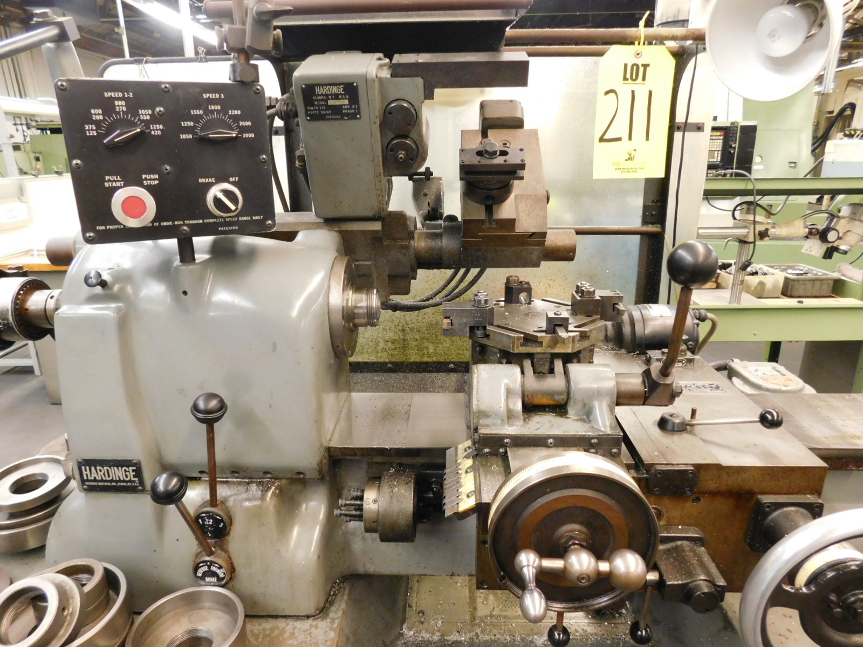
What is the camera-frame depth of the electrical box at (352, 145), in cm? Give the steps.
Edge pixels: (359, 51), (359, 218)
Physical span parallel to the image plane: about 27.8 cm
Span in pixels = 218 - 51 = 167 px
Focal length: about 570 px
Distance = focal length * physical span / span in pixels = 570 * 27.8 / 167 = 94.9 cm
